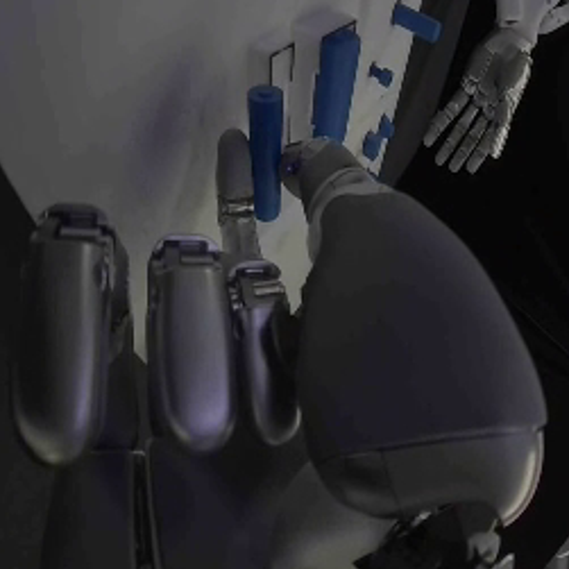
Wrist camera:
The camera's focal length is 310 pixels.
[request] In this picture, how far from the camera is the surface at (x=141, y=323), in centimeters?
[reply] Roughly 16.6 centimeters.
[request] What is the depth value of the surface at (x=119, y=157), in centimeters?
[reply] Maybe 10.6 centimeters.
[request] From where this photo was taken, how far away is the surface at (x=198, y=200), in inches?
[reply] Close to 6.2 inches.
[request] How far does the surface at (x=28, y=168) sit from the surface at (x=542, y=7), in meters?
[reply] Just about 0.522 meters.
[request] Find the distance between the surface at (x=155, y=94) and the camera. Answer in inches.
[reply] Roughly 4.1 inches.
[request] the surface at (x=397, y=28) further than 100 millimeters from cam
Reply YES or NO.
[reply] YES
